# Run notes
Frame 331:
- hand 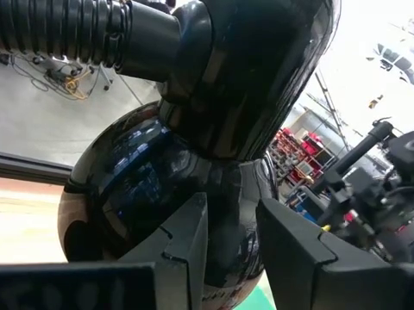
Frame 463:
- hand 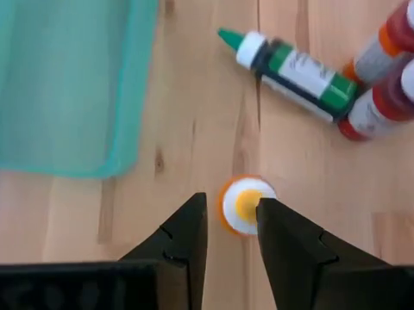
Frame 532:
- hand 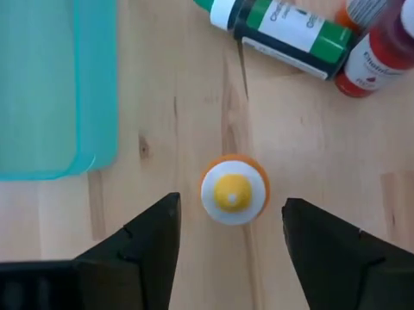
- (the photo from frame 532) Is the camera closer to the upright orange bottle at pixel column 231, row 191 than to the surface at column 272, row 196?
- yes
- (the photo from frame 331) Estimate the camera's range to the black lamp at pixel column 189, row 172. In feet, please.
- 0.4ft
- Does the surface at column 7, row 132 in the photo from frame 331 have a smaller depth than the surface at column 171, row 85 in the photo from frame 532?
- no
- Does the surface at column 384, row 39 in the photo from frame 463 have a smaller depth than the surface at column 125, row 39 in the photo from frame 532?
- yes
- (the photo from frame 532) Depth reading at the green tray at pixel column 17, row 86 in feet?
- 0.8ft
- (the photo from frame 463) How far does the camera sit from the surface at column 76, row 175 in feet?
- 0.8ft
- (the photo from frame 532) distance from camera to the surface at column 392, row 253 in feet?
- 0.2ft
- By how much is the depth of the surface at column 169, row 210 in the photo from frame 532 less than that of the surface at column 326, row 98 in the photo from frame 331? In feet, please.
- 9.1ft
